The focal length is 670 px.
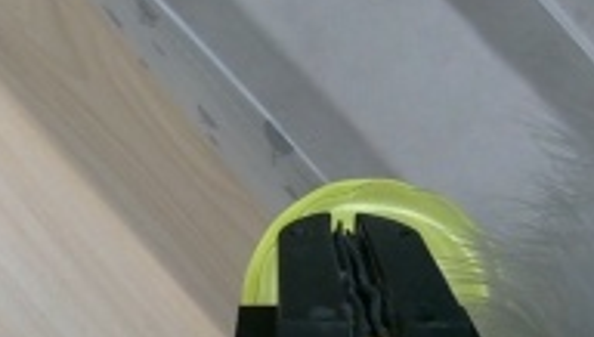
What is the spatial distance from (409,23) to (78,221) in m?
0.286

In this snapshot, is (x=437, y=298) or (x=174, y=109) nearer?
(x=437, y=298)

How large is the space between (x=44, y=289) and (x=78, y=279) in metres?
0.025

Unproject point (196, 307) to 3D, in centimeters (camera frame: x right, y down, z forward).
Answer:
(-7.2, 10.0, 47.4)

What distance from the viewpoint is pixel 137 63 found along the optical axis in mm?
502

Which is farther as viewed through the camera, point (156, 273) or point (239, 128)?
point (156, 273)

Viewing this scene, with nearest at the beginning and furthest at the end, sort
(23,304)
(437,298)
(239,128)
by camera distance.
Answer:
(437,298), (239,128), (23,304)

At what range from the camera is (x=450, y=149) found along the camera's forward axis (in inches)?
19.97

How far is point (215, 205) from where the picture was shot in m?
0.488

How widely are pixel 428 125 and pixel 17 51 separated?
1.009ft

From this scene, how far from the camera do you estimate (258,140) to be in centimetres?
33.1

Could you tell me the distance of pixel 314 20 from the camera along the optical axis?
515 mm

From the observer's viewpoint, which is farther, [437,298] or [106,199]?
[106,199]

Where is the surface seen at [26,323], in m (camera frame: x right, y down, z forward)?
(-0.191, 0.109, 0.461)

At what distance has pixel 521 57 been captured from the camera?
0.524 meters

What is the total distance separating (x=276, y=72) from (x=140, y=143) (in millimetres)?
113

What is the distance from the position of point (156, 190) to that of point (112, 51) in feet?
0.356

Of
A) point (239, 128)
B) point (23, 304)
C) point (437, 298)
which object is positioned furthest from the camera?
point (23, 304)

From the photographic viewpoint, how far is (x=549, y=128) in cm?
51.7

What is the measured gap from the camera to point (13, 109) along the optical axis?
48.8 centimetres

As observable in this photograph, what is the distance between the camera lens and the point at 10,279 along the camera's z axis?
0.465 meters

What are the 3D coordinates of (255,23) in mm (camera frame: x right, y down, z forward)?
(-31, -107, 511)

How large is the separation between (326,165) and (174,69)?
0.484 feet
